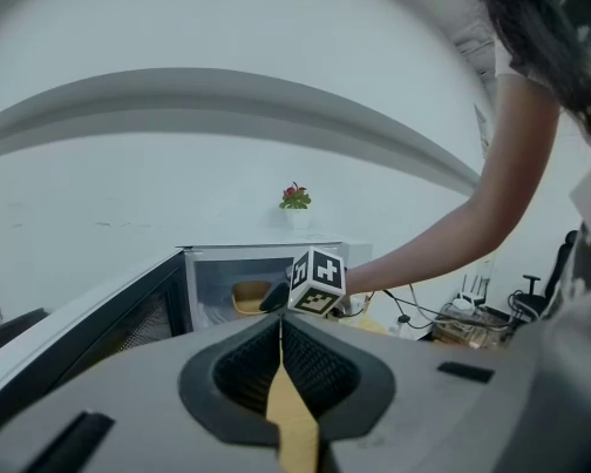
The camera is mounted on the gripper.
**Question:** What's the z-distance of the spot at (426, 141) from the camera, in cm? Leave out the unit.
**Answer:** 79.1

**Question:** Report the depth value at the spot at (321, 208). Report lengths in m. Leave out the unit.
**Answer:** 0.754

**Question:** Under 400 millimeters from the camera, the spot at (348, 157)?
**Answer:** no

